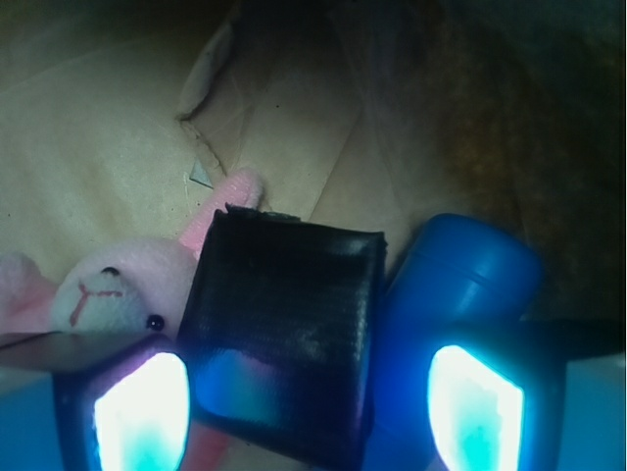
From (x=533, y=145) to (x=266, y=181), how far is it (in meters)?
0.073

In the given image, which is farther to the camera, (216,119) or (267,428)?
(216,119)

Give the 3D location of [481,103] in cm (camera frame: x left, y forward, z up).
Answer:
(-5.0, 8.4, 3.7)

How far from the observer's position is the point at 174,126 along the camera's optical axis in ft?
0.309

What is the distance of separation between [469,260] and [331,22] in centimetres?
8.0

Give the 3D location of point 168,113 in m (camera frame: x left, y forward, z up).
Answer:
(0.038, 0.094, 0.037)

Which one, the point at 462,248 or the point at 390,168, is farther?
the point at 390,168

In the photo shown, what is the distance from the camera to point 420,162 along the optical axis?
3.95 inches

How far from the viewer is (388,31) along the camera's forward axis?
0.293 feet

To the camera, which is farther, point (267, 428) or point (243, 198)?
point (243, 198)

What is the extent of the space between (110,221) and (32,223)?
22 mm

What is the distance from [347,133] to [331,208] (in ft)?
0.078

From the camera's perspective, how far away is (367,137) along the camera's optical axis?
0.101m

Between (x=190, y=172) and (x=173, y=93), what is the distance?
24 millimetres

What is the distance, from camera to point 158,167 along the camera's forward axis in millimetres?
94

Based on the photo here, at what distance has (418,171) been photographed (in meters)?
0.101

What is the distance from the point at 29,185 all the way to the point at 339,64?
3.89 inches

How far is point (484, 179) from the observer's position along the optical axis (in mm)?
93

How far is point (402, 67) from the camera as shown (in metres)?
0.092

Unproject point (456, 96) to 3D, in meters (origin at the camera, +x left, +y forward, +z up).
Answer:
(-0.044, 0.088, 0.040)

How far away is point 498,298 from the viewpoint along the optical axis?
7.4cm
